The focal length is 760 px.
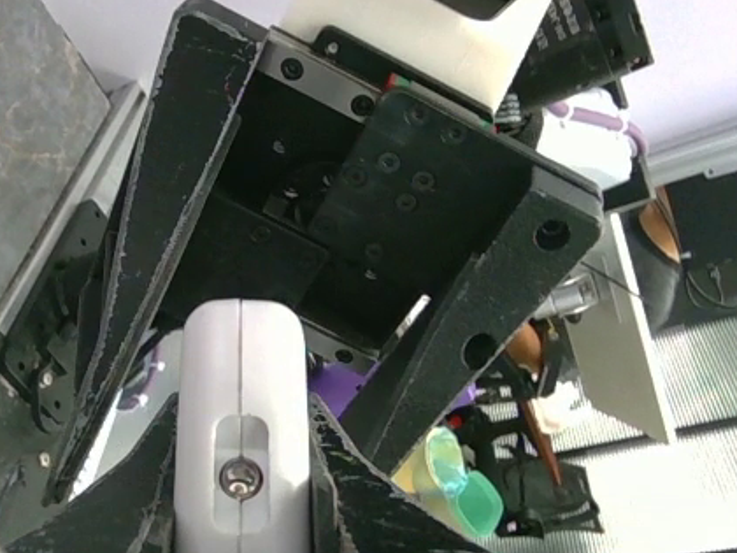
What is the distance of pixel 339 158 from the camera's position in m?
0.202

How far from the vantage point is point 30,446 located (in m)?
0.469

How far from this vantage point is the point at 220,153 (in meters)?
0.177

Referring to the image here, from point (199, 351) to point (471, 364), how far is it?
10.4 cm

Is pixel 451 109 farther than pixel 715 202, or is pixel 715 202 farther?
pixel 715 202

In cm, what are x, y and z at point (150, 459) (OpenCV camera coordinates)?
(-3.0, 2.5, 10.0)

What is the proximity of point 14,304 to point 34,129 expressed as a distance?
0.539 feet

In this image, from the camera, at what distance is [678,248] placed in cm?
101.5

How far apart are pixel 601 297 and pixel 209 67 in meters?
0.948

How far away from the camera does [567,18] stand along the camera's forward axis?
24.3 cm

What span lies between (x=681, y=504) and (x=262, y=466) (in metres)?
4.508

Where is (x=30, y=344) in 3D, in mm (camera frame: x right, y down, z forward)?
(-233, 47, 492)

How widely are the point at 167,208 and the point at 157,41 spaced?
0.625 meters

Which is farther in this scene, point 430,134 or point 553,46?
point 553,46

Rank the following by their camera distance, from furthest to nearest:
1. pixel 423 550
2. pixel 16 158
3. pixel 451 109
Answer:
pixel 16 158
pixel 451 109
pixel 423 550

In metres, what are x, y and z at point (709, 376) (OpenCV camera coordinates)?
(1.896, 0.570, 4.558)

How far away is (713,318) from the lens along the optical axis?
15.640 feet

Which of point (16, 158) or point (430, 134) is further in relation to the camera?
point (16, 158)

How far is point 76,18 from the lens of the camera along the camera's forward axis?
0.691 meters

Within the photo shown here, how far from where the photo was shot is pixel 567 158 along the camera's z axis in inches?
17.53

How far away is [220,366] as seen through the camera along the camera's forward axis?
0.101m

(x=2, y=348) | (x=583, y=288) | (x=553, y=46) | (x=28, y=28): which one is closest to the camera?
(x=553, y=46)
